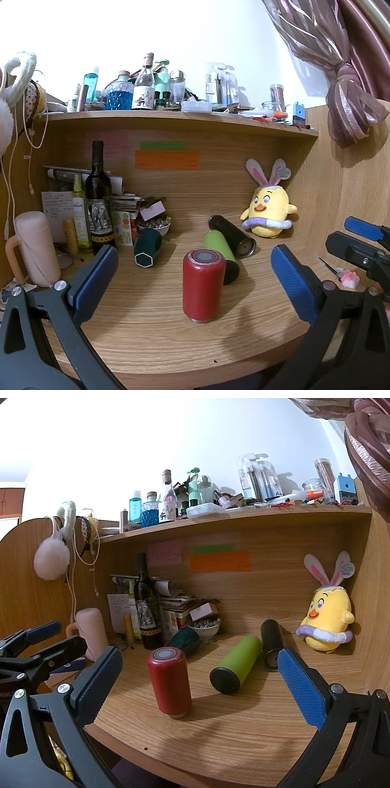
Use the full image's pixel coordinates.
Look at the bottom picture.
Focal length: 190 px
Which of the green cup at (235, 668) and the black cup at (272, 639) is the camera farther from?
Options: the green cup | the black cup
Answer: the black cup
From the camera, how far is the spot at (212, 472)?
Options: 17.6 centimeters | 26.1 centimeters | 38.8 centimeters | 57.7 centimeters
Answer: 57.7 centimeters
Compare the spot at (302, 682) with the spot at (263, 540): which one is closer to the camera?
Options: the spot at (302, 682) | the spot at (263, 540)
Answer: the spot at (302, 682)
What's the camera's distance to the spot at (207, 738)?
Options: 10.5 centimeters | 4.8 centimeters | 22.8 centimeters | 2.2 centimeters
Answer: 22.8 centimeters
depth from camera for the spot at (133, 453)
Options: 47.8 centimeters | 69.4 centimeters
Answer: 69.4 centimeters
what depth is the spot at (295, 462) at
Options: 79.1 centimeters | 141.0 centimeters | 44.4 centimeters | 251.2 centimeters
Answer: 44.4 centimeters
